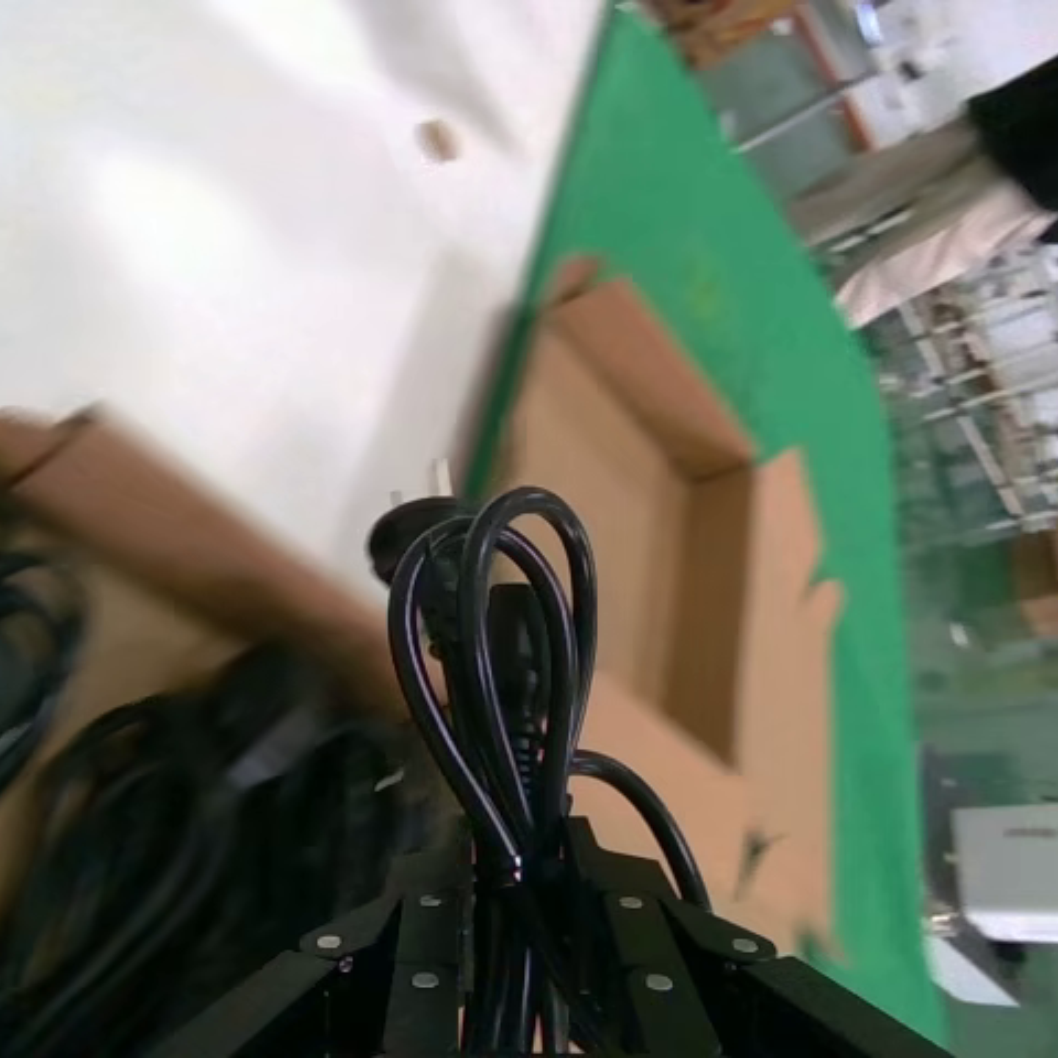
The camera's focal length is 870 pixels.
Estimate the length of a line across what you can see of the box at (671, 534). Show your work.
Physical span ≈ 37.1 cm
Opposite edges: (590, 284), (801, 934)
Span in pixels = sqrt((801 - 590)^2 + (934 - 284)^2) = 683 px
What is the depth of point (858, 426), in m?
0.942
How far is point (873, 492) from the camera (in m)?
0.917
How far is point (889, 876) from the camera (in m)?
0.683
